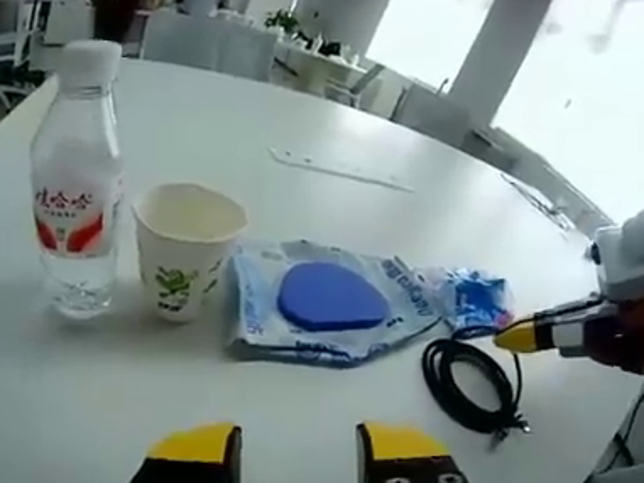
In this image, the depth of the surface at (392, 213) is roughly 55.4 cm.
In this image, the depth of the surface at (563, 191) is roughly 224.3 cm.
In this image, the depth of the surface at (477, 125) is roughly 293.2 cm.
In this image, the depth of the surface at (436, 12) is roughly 345.7 cm.
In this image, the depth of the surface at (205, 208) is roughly 24.4 cm.
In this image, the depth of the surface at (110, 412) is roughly 16.3 cm.
